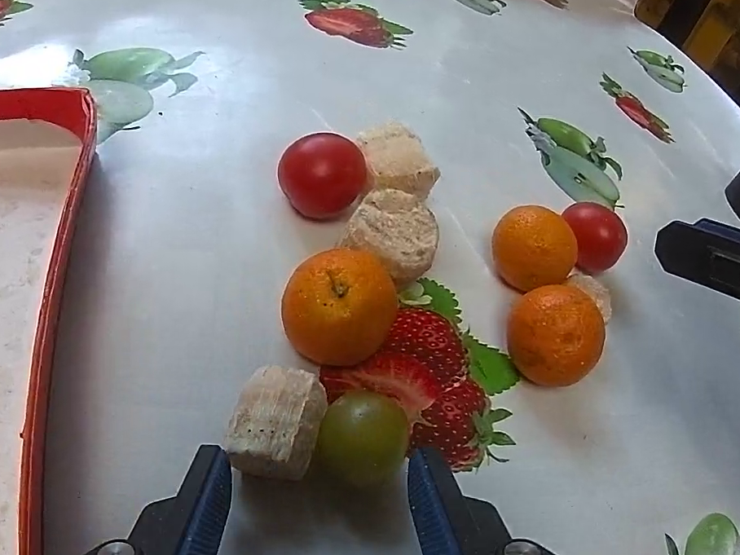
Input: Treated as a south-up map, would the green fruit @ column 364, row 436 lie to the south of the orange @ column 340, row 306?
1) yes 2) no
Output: 2
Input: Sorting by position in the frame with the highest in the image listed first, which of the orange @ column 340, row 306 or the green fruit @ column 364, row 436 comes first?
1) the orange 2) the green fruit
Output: 1
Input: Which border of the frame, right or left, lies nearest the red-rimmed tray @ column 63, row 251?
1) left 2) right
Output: 1
